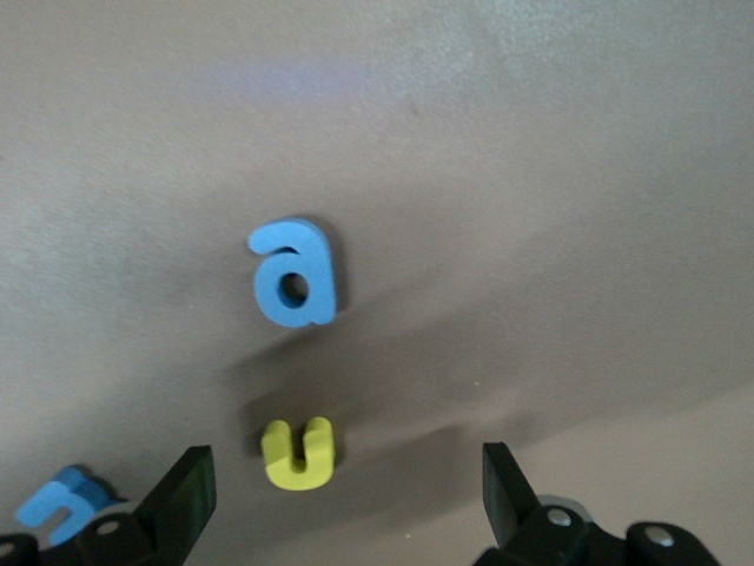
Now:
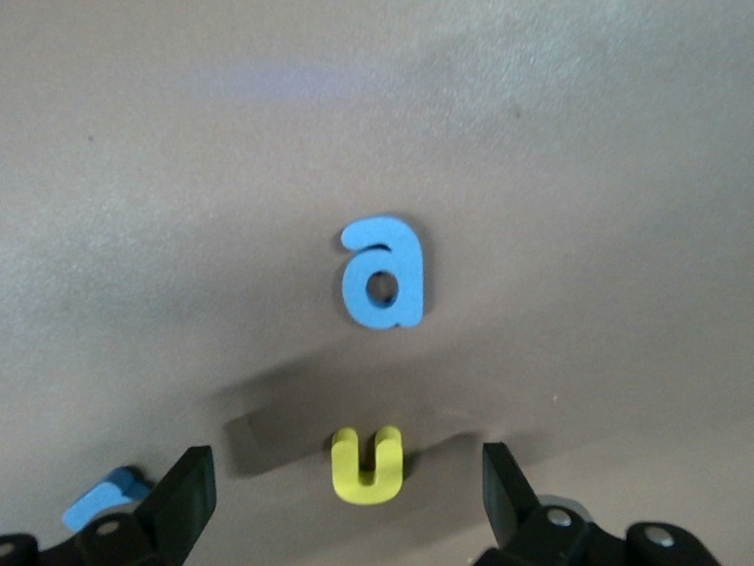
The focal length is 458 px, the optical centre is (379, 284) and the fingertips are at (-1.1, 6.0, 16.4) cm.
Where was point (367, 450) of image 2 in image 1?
[299, 440]
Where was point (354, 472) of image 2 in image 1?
[286, 460]
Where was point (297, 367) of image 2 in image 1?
[224, 365]
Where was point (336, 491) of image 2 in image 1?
[270, 479]
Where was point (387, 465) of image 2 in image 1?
[316, 453]
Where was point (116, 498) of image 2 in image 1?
[66, 496]
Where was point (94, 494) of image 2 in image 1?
[44, 493]
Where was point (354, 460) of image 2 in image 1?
[286, 449]
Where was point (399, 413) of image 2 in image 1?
[326, 404]
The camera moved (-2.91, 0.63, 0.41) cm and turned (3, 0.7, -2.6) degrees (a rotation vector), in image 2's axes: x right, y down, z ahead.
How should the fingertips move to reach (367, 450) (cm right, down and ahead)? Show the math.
In image 1: (299, 440)
Lens distortion: small
Without the rotation = (299, 440) rotated by (-3, -0.7, 2.6) degrees = (284, 464)
Shift in x = 284 - 367 = -83 px
Pixels from centre = 284 - 379 = -95 px
Depth = (focal length · move right - pixels from centre · move ahead) / shift = (458 · (-2.91) - (-95) · 0.41) / (-83) = (-1332.78 - (-38.95)) / (-83) = -1293.83 / (-83) = 15.6 cm
Right of the camera = (x - centre x) · depth / focal length = (367 - 379) · 15.6 / 458 = -0.4 cm
Down from the camera = (y - centre y) · depth / focal length = (450 - 284) · 15.6 / 458 = 5.7 cm
From the fingertips = (right, down, depth) - fingertips = (-0.4, 5.7, 15.6) - (-1.1, 6.0, 16.4) = (0.7, -0.3, -0.8) cm
Between the fingers? yes
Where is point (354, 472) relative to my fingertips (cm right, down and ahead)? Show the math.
In image 1: (286, 460)
Lens distortion: small
Without the rotation = (286, 460) rotated by (-3, -0.7, 2.6) degrees = (269, 484)
Shift in x = 269 - 354 = -85 px
Pixels from centre = 269 - 379 = -110 px
Depth = (focal length · move right - pixels from centre · move ahead) / shift = (458 · (-2.91) - (-110) · 0.41) / (-85) = (-1332.78 - (-45.1)) / (-85) = -1287.68 / (-85) = 15.1 cm
Right of the camera = (x - centre x) · depth / focal length = (354 - 379) · 15.1 / 458 = -0.8 cm
Down from the camera = (y - centre y) · depth / focal length = (472 - 284) · 15.1 / 458 = 6.2 cm
From the fingertips = (right, down, depth) - fingertips = (-0.8, 6.2, 15.1) - (-1.1, 6.0, 16.4) = (0.3, 0.2, -1.3) cm
Between the fingers? yes
